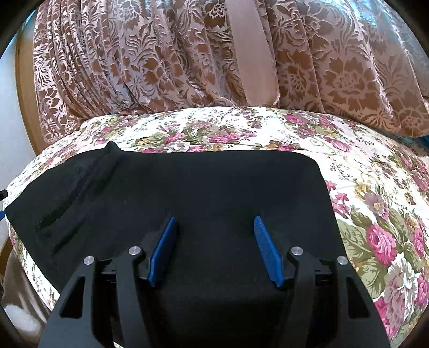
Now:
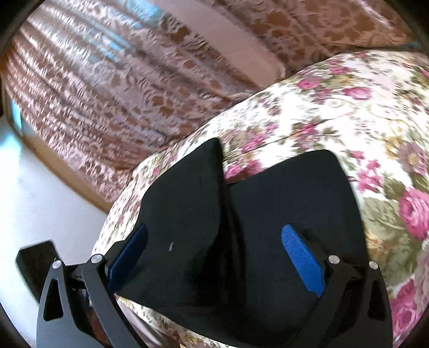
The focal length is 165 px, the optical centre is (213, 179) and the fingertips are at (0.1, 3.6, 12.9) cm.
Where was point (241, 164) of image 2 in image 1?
[206, 149]
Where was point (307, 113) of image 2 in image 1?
[287, 138]
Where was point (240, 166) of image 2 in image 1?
[205, 150]
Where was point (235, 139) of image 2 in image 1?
[206, 129]
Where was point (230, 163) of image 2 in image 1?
[193, 145]
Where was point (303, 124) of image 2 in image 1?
[281, 143]
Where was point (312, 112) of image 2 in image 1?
[292, 139]
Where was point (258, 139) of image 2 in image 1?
[231, 137]
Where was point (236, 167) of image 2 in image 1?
[200, 150]
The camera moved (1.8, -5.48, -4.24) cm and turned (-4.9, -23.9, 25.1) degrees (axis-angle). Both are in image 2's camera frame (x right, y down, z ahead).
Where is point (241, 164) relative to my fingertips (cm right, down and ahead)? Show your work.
In image 1: (206, 149)
Lens distortion: small
Without the rotation = (206, 149) rotated by (4.9, 23.9, -25.1) degrees = (259, 123)
Disparity in y = 123 - 164 = -41 px
Pixels from centre = 123 - 179 = -56 px
Depth = (focal length × move down - pixels from centre × move ahead) / disparity = (165 × (-5.48) - (-56) × (-4.24)) / (-41) = (-904.2 - 237.44) / (-41) = -1141.64 / (-41) = 27.8 cm
Right of the camera = (x - centre x) × depth / focal length = (241 - 213) × 27.8 / 165 = 4.7 cm
Down from the camera = (y - centre y) × depth / focal length = (164 - 179) × 27.8 / 165 = -2.5 cm
Offset = (right, down, depth) - fingertips = (4.7, -2.5, 27.8) - (0.1, 3.6, 12.9) = (4.6, -6.1, 14.9) cm
Between the fingers? no
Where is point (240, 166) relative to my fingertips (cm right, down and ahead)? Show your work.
In image 1: (205, 150)
Lens distortion: small
Without the rotation = (205, 150) rotated by (4.9, 23.9, -25.1) degrees = (259, 124)
Disparity in y = 124 - 166 = -42 px
Pixels from centre = 124 - 179 = -55 px
Depth = (focal length × move down - pixels from centre × move ahead) / disparity = (165 × (-5.48) - (-55) × (-4.24)) / (-42) = (-904.2 - 233.2) / (-42) = -1137.4 / (-42) = 27.1 cm
Right of the camera ≈ 4.5 cm
Down from the camera ≈ -2.0 cm
Offset = (right, down, depth) - fingertips = (4.5, -2.0, 27.1) - (0.1, 3.6, 12.9) = (4.4, -5.6, 14.2) cm
Between the fingers? no
